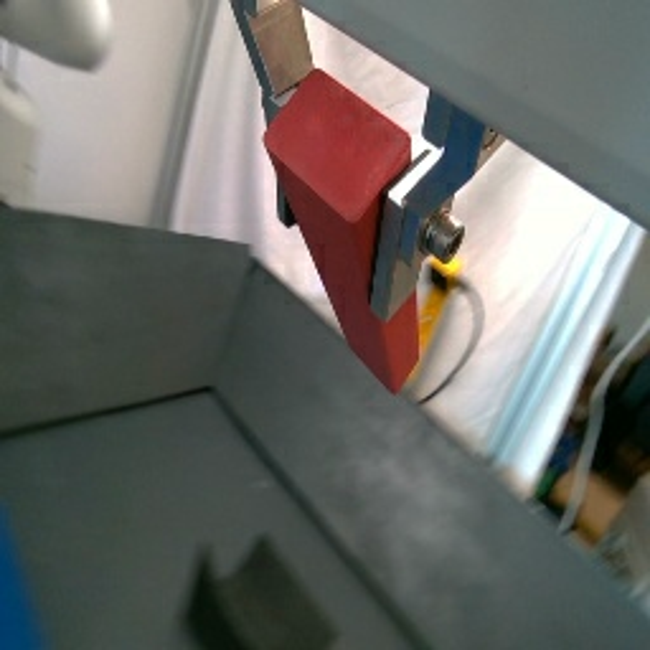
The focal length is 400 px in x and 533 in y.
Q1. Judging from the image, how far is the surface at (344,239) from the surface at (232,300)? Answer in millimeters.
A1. roughly 659 millimeters

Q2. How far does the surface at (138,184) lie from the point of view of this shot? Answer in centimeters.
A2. roughly 107.9 centimeters

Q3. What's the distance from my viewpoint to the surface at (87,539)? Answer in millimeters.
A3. roughly 411 millimeters

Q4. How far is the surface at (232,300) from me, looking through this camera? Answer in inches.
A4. roughly 29.9 inches

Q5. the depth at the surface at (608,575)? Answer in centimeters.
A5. roughly 49.2 centimeters

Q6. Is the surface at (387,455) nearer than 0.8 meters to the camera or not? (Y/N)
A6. Y

